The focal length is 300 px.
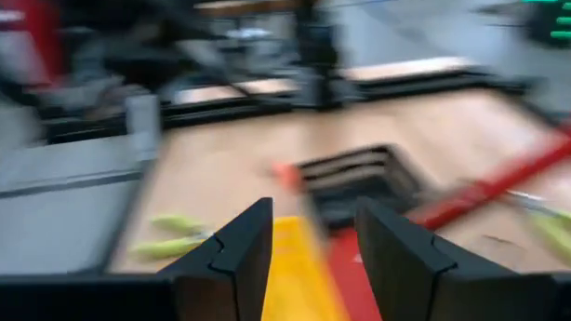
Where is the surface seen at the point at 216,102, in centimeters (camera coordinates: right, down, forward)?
(-15.7, -13.1, 68.7)

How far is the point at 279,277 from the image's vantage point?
1.167 ft

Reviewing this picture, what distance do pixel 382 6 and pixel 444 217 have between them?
4.820 meters

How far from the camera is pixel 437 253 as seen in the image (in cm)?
6.5

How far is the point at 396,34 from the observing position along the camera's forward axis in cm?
341.2

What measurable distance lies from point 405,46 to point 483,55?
71.7cm

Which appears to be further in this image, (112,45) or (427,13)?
(427,13)

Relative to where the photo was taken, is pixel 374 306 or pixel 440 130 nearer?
pixel 374 306

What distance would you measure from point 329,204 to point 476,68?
539 mm

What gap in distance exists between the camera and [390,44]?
10.535 feet

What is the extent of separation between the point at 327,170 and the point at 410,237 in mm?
377

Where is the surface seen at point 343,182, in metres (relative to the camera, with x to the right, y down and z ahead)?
(0.089, 0.034, 0.460)

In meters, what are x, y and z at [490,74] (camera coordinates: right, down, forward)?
(0.458, -0.191, 0.664)

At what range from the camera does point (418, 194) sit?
0.381 m

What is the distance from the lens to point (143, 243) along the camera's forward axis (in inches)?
16.52

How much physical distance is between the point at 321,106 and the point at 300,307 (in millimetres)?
424

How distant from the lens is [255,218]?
3.37 inches

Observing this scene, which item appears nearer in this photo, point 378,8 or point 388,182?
point 388,182

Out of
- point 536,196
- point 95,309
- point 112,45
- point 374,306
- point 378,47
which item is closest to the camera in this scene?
point 95,309

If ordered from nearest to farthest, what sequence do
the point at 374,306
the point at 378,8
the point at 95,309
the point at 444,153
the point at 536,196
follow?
the point at 95,309, the point at 374,306, the point at 536,196, the point at 444,153, the point at 378,8

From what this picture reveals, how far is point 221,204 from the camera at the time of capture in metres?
0.463

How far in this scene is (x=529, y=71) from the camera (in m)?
2.529

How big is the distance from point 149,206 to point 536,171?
18.91 inches
